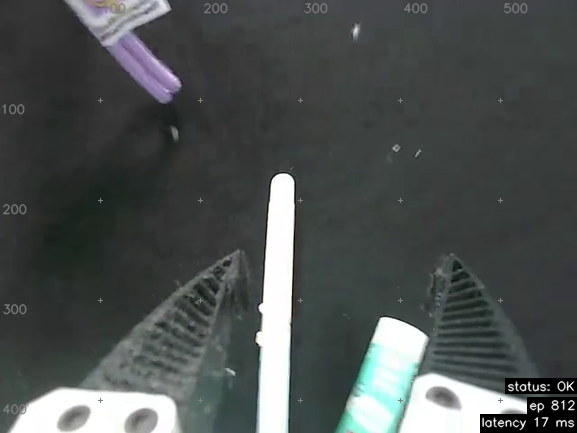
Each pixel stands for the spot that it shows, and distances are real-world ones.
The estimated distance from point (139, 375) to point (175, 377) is 7 millimetres.
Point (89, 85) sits 238 millimetres from the camera.
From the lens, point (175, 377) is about 86 millimetres away.
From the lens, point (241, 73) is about 242 millimetres away.
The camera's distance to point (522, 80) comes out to 248 millimetres.
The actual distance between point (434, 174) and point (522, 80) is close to 89 millimetres.
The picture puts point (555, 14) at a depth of 269 millimetres.
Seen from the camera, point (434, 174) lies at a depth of 224 millimetres.
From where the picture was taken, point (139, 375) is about 86 millimetres away.
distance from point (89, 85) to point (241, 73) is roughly 88 millimetres
